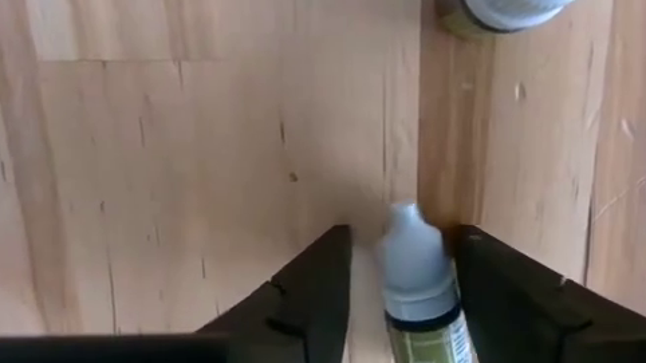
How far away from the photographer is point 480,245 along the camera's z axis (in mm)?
88

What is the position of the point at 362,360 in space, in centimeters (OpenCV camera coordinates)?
(1.1, 4.7, 11.5)

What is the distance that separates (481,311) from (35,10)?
0.367ft

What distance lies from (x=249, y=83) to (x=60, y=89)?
0.042m

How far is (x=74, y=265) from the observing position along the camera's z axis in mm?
112

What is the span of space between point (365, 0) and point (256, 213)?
0.054 m

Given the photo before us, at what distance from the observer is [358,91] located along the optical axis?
0.096 meters

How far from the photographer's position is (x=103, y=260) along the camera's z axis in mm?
112

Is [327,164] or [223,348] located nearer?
[223,348]

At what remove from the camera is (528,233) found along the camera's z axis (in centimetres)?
10.3

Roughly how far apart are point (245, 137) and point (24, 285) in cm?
6.8

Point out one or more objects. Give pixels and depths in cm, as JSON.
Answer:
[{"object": "small green bottle", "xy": [420, 294], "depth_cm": 9.5}]

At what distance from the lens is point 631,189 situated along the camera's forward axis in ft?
0.321

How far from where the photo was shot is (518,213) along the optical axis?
101 mm

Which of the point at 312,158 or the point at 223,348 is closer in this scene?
the point at 223,348

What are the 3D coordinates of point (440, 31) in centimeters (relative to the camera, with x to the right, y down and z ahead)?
(2.6, -3.3, 9.1)

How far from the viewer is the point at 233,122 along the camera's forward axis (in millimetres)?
100
